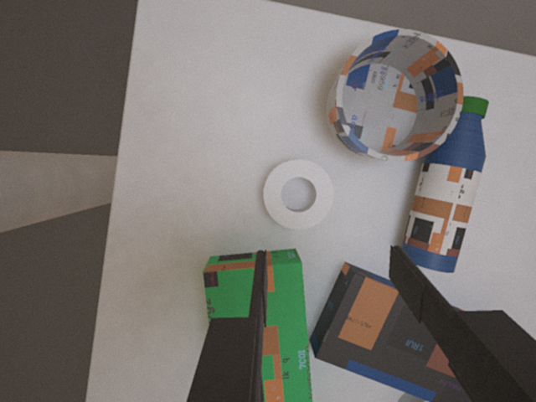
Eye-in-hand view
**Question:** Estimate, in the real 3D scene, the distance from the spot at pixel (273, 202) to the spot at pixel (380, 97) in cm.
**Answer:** 14

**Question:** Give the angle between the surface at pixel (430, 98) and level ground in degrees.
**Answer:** 85

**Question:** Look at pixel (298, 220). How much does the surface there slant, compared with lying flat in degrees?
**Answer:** 0

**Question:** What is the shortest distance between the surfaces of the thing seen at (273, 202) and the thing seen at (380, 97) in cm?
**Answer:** 3

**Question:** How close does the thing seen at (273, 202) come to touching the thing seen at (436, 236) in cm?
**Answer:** 7

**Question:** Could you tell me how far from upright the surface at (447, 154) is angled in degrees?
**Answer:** 46

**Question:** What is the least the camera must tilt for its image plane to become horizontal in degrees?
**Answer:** 7

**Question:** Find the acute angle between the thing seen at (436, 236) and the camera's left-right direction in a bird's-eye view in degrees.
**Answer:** 78

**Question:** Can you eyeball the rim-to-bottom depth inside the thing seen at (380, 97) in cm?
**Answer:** 6

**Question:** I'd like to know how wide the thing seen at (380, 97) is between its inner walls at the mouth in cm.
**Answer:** 9

